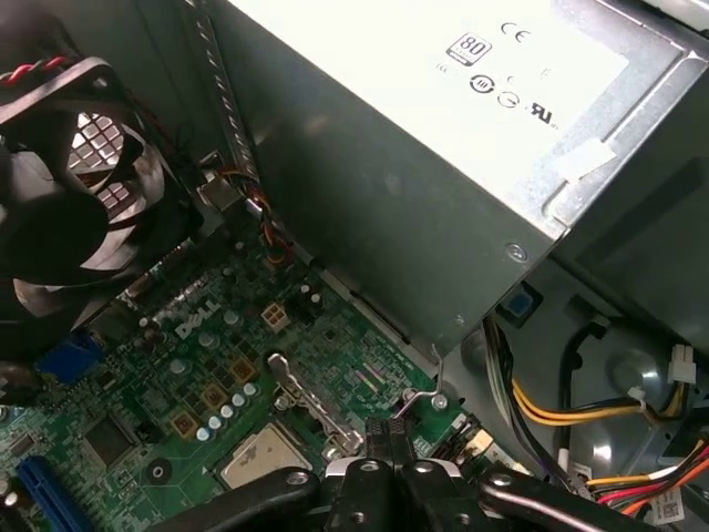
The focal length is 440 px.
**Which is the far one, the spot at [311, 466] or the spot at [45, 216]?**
the spot at [311, 466]

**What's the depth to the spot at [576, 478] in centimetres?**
18.2 centimetres

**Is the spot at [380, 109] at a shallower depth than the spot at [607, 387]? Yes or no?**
yes

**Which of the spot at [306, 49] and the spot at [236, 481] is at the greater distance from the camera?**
the spot at [236, 481]

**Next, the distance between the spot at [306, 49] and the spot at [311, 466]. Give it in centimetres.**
17.6 centimetres

